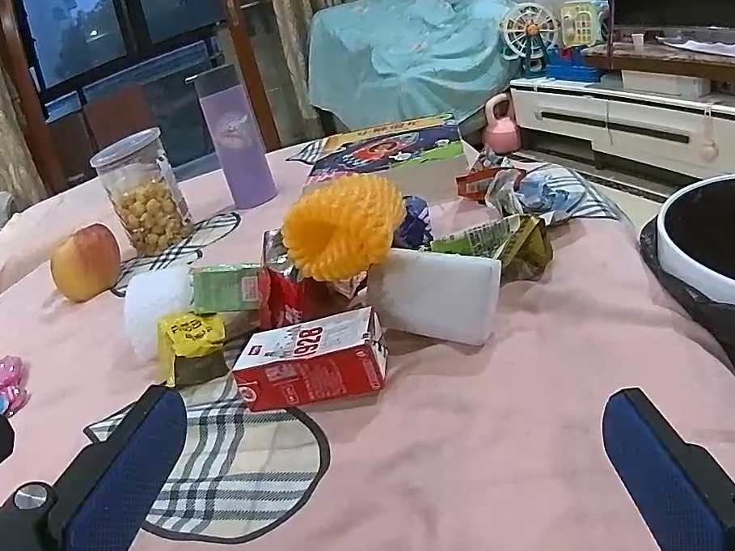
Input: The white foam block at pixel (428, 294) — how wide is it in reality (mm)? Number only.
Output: 50
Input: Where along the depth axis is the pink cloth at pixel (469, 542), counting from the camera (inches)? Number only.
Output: 7.0
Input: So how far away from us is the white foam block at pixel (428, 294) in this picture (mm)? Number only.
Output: 294
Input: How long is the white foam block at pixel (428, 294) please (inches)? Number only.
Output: 3.1
